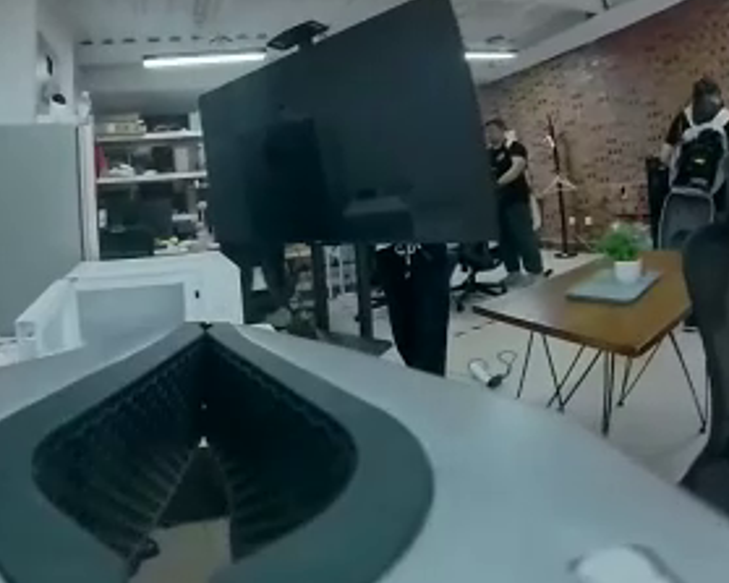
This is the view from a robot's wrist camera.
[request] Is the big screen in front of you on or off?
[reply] The big screen looks off, as it is dark and blank.
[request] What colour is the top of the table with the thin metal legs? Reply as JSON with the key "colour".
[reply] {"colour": "brown"}
[request] Please tell me the depth of pixel (526, 309) as seen from the camera.
[reply] It's about 1.39 meters away.
[request] Depth of the spot at (118, 307) from the viewer?
[reply] Close to 0.91 meters.
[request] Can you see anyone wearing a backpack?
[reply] Yes, on the right.
